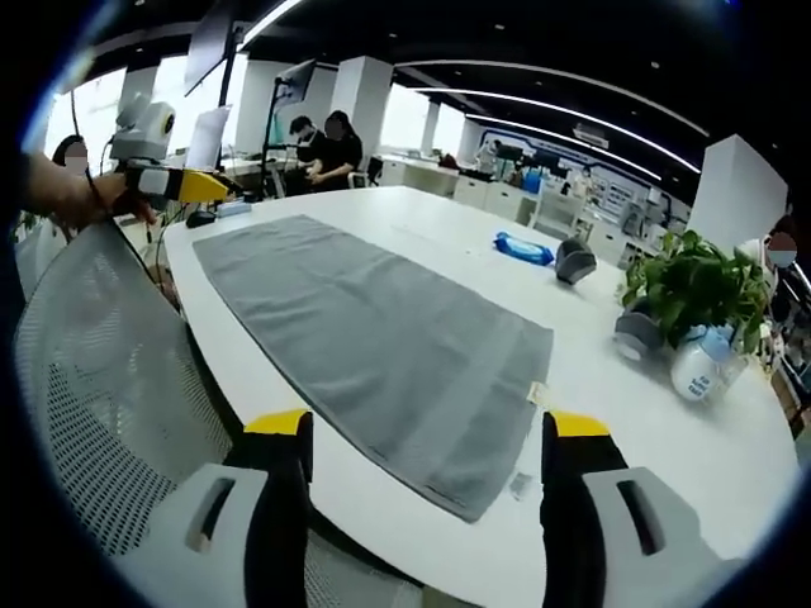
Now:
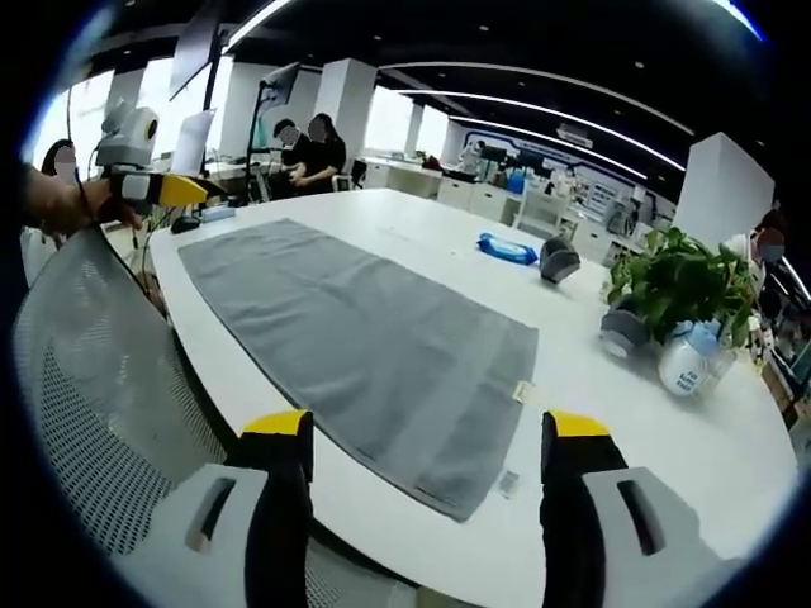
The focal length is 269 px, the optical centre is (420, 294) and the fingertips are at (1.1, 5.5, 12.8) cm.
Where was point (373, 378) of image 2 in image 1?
[387, 375]
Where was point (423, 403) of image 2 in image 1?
[437, 402]
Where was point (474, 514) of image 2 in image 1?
[484, 515]
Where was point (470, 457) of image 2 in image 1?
[482, 458]
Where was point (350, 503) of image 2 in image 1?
[361, 502]
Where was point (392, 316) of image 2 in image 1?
[407, 314]
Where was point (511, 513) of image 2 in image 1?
[521, 515]
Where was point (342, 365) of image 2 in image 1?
[357, 362]
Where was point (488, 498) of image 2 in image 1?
[498, 499]
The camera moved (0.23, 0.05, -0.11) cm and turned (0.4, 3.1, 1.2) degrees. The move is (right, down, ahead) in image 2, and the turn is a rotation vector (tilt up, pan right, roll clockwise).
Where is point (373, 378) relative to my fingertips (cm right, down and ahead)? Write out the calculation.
In image 1: (387, 375)
Lens distortion: small
With the camera's turn undone = (387, 375) rotated by (-0.4, -3.1, -1.2) degrees = (374, 379)
Shift in x = 374 - 373 = 1 px, too small to triangulate
Depth by eye: about 28.0 cm
Right of the camera: about -5.2 cm
Down from the camera: about 9.2 cm
From the fingertips = (right, down, depth) - fingertips = (-5.2, 9.2, 28.0) - (1.1, 5.5, 12.8) = (-6.3, 3.7, 15.2) cm
Between the fingers? no
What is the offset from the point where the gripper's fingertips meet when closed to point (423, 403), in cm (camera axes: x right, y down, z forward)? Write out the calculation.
In image 1: (437, 402)
Lens distortion: small
With the camera's turn undone = (437, 402) rotated by (-0.4, -3.1, -1.2) degrees = (425, 404)
Shift in x = 425 - 423 = 2 px, too small to triangulate
Depth by eye: about 26.3 cm
Right of the camera: about 0.3 cm
Down from the camera: about 11.4 cm
From the fingertips = (right, down, depth) - fingertips = (0.3, 11.4, 26.3) - (1.1, 5.5, 12.8) = (-0.8, 5.9, 13.5) cm
Between the fingers? no
